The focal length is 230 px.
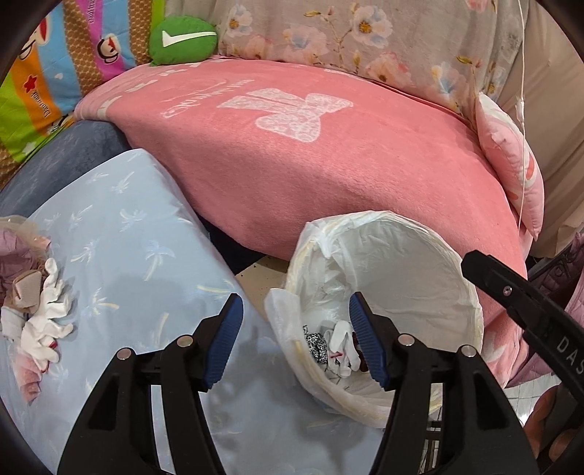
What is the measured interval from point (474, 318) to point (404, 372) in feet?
0.767

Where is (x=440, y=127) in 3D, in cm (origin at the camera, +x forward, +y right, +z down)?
(47.9, 40.2, -31.2)

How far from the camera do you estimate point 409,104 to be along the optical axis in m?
0.550

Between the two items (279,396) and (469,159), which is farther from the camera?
(469,159)

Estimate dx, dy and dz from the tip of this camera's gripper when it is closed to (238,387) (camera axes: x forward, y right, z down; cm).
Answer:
(2.2, -4.8, 8.8)

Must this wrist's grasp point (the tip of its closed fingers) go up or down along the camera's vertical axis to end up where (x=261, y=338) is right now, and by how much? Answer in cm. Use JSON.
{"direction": "down", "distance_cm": 5.2}

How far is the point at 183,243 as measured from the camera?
0.229 metres

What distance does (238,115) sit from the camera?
12.98 inches

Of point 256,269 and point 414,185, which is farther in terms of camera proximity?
point 256,269

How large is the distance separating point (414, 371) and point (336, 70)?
3.191ft

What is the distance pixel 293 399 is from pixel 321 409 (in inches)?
1.02

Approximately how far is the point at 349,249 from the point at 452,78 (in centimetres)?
78.4

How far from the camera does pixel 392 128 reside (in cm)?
40.5

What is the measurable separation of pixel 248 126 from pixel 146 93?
0.424 meters

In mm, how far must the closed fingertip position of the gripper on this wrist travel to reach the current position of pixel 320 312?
312

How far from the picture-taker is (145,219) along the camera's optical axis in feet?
0.785

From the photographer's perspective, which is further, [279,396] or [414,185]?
[414,185]

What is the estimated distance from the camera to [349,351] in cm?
36.8

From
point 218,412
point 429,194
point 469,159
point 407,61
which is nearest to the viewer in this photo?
point 218,412

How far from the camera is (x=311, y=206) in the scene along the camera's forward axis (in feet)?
1.072

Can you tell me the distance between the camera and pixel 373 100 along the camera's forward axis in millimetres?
500

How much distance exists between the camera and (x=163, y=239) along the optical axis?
0.743 feet

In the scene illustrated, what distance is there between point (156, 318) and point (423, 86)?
955mm

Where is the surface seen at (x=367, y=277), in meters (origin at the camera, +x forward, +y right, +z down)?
(0.370, 0.120, 0.067)

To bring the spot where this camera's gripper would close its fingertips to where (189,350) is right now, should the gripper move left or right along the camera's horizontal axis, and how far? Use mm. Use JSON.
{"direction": "left", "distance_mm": 40}

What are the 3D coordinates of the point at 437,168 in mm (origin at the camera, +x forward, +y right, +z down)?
(339, 256, -129)

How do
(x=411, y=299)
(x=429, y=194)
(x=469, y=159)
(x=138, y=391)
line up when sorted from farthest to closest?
(x=469, y=159) > (x=411, y=299) > (x=429, y=194) > (x=138, y=391)
